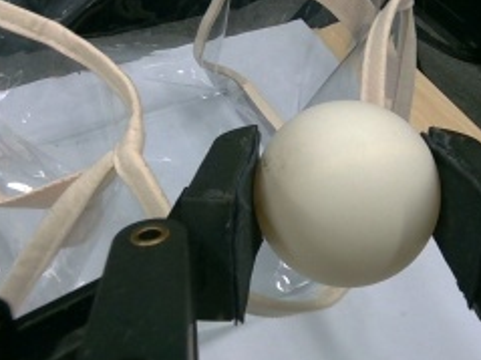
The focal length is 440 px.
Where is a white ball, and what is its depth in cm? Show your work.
Pixel: (347, 194)
Opposite edges: (282, 128), (413, 259)
Apparent size = sqrt((413 - 282)**2 + (259 - 128)**2) = 185 px
True size ~ 3.8 cm
Depth = focal length * true size / apparent size = 440 * 3.8 / 185 = 9.0 cm
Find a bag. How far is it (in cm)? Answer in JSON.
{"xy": [117, 27], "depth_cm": 31.5}
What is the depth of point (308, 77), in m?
0.445
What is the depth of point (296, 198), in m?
0.084
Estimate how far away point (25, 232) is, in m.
0.299
